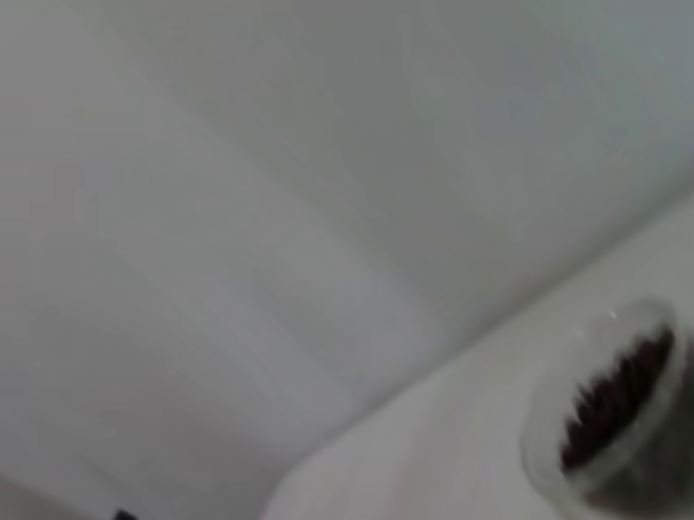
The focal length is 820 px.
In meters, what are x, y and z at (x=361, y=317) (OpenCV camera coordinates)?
(0.014, 0.054, 0.772)

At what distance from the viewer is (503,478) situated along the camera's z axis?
1.670ft

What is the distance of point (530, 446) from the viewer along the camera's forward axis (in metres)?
0.339

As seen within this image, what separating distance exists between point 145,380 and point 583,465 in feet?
2.613

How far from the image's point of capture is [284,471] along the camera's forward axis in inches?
40.51

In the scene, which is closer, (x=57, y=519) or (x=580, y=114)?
(x=580, y=114)

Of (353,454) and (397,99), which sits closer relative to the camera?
(397,99)

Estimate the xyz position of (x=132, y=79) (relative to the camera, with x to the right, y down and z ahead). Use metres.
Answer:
(-0.179, -0.151, 0.688)

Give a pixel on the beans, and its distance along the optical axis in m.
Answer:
[611,395], 0.326 m

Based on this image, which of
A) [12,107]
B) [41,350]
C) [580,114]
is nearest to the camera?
[580,114]

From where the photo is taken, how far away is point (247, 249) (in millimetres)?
774

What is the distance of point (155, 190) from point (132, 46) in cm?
15.3

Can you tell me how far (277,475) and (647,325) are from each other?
2.569ft

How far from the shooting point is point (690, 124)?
0.517 meters

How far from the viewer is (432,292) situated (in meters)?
0.710

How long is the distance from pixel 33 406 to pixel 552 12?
3.231ft

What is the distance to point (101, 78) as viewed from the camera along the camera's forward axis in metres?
0.701

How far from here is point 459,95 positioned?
57.0 centimetres
